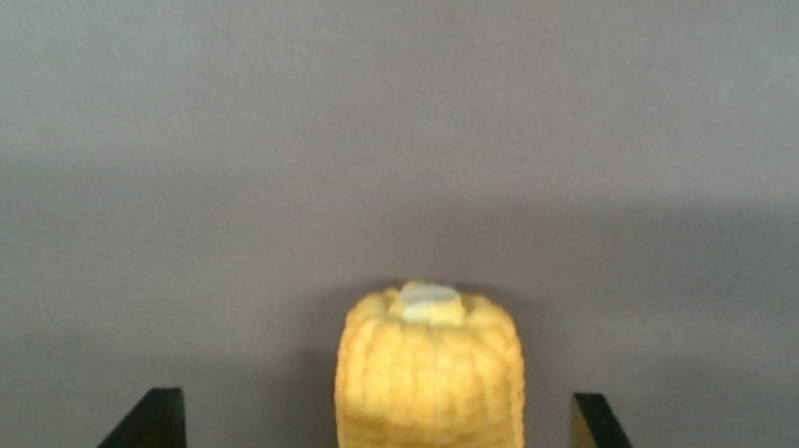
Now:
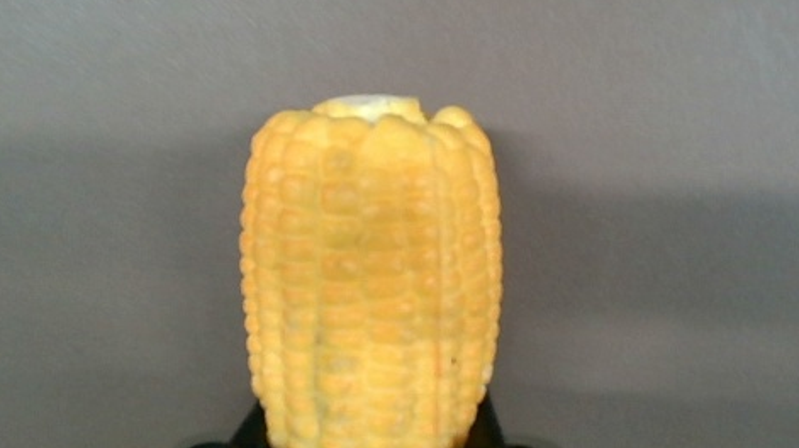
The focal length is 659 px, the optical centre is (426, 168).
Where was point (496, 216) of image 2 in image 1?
[516, 341]
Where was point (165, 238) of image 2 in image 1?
[248, 349]
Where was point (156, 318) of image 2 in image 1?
[240, 412]
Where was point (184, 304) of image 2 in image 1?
[262, 401]
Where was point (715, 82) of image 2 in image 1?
[686, 223]
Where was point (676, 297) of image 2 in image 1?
[658, 392]
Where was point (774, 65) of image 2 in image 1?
[733, 210]
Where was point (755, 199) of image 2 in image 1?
[720, 314]
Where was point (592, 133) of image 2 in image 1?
[590, 264]
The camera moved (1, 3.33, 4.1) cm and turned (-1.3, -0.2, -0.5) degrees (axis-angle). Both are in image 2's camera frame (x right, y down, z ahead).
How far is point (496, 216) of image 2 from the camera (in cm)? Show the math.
Match in image 1: (516, 341)
Lens distortion: small
Corrected for the turn = (516, 341) rotated by (1.3, 0.2, 0.5) degrees = (516, 326)
Disparity in y = 326 - 216 = 110 px
Pixels from centre = 326 - 168 = 158 px
Depth = (focal length · move down - pixels from centre · move ahead) / disparity = (659 · 3.33 - 158 · 4.1) / 110 = (2194.47 - 647.8) / 110 = 1546.67 / 110 = 14.1 cm
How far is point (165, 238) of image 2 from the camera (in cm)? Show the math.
Match in image 1: (248, 349)
Lens distortion: small
Corrected for the turn = (248, 349) rotated by (1.3, 0.2, 0.5) degrees = (250, 331)
Disparity in y = 331 - 238 = 93 px
Pixels from centre = 331 - 168 = 163 px
Depth = (focal length · move down - pixels from centre · move ahead) / disparity = (659 · 3.33 - 163 · 4.1) / 93 = (2194.47 - 668.3) / 93 = 1526.17 / 93 = 16.4 cm
